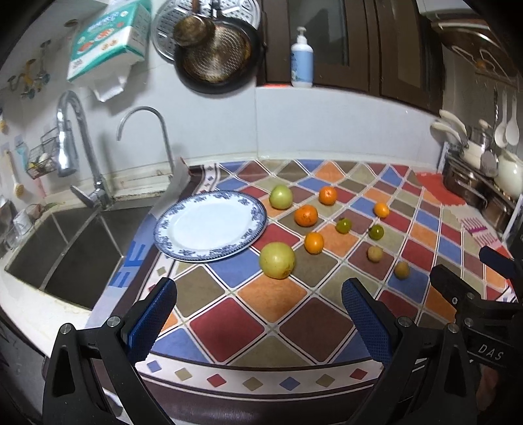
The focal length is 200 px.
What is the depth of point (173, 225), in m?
0.372
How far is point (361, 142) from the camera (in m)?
0.525
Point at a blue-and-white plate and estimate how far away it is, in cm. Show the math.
Pixel: (209, 226)
Edge pixels: (154, 241), (266, 210)
Size in the image = sqrt((266 - 154)**2 + (241 - 210)**2) = 116 px
Physical size ~ 21.6 cm
Distance from the camera = focal length * physical size / size in the image = 200 * 21.6 / 116 = 37.2 cm
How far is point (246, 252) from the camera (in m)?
0.319
